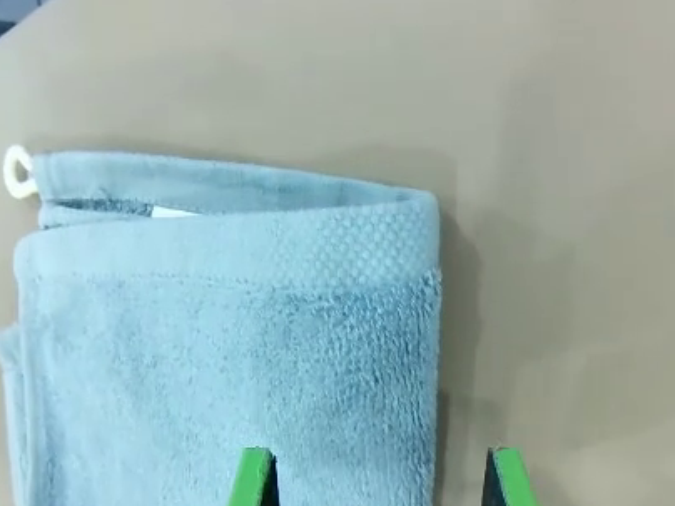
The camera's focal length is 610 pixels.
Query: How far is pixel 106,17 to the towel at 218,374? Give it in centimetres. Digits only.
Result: 14.5
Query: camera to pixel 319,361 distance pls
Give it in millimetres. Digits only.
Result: 171
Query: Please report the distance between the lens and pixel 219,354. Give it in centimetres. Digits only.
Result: 18.7
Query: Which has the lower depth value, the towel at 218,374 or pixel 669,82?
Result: pixel 669,82
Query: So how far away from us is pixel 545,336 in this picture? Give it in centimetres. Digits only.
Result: 15.8
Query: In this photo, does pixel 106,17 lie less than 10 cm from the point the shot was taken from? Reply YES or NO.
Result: NO
